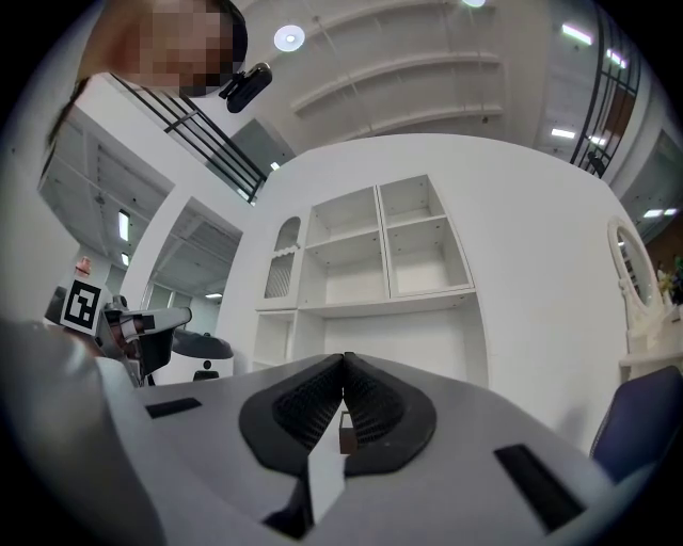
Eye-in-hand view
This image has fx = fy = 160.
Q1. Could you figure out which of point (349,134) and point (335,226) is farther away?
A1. point (349,134)

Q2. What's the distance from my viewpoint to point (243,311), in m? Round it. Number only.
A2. 1.2

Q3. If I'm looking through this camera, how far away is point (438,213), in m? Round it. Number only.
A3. 0.7

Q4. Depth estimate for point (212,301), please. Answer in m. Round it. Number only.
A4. 5.1

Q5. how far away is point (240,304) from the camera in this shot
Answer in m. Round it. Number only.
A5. 1.3

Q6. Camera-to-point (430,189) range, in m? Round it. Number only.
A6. 0.7

